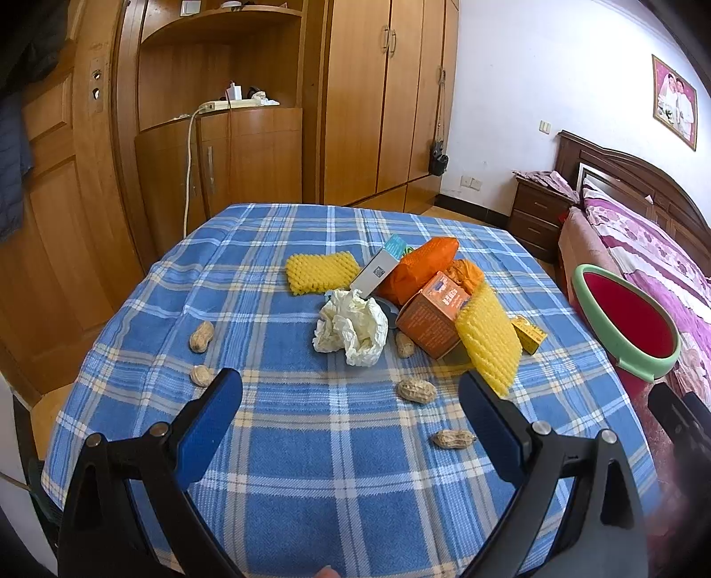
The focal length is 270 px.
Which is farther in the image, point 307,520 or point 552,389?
point 552,389

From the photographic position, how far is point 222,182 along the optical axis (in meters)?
0.718

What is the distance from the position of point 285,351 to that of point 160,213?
939 millimetres

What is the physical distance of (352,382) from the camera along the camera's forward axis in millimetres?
199

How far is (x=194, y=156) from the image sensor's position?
2.114 feet

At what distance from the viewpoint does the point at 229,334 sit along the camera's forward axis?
22.6 cm

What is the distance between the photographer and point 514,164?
1.699 meters

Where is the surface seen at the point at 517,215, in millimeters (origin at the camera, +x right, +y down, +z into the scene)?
(1159, -552, 1606)

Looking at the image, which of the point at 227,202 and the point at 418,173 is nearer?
the point at 227,202

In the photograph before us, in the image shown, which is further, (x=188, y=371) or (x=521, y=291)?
(x=521, y=291)

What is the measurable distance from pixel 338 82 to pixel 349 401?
0.956 metres

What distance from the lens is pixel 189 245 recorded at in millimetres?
342

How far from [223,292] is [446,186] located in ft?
7.496

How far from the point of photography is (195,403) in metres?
0.077

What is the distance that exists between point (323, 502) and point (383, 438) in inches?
2.33

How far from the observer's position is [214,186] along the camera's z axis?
715 mm

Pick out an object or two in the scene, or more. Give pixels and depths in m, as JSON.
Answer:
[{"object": "small yellow box", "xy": [531, 334], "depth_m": 0.226}, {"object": "orange box", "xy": [433, 314], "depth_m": 0.201}, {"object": "white carton", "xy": [376, 271], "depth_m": 0.234}, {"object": "blue plaid table", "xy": [285, 445], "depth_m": 0.154}, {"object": "orange bag", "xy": [422, 267], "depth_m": 0.222}, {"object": "crumpled white tissue", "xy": [351, 327], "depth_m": 0.194}]

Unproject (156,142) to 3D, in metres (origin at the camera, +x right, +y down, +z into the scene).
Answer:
(-0.648, -0.500, 0.625)
